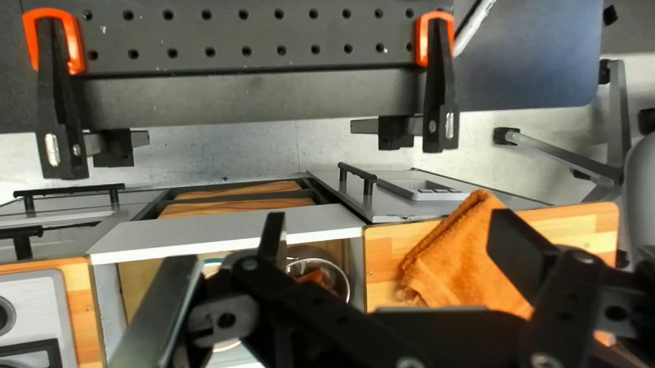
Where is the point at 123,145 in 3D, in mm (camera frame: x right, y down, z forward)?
(-174, -33, 321)

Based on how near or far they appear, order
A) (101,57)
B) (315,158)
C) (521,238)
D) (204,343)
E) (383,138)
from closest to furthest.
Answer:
(204,343)
(521,238)
(101,57)
(383,138)
(315,158)

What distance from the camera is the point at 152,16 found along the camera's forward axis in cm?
25.5

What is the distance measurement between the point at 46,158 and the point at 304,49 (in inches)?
7.13

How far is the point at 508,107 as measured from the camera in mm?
332

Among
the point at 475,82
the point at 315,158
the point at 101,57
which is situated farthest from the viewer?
the point at 315,158

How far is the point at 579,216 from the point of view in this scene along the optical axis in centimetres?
54.7

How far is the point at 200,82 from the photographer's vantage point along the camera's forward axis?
276mm

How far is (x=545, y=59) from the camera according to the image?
1.083ft

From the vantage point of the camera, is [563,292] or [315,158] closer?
[563,292]

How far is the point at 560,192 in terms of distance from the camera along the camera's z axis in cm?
121.4

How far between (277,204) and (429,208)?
11.62 inches

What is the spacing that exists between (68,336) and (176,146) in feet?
1.982

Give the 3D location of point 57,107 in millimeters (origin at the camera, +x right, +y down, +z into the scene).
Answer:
(-163, -47, 228)

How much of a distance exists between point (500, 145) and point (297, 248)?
0.852m

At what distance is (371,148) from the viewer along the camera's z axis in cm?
106.1

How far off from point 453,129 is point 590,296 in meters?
0.201

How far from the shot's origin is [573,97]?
342 millimetres

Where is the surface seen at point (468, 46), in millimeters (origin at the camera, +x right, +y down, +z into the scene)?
(119, -115, 314)

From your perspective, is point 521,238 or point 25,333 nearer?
point 521,238

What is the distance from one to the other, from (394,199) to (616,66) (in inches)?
36.20

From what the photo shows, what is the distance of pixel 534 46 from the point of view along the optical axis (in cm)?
32.6
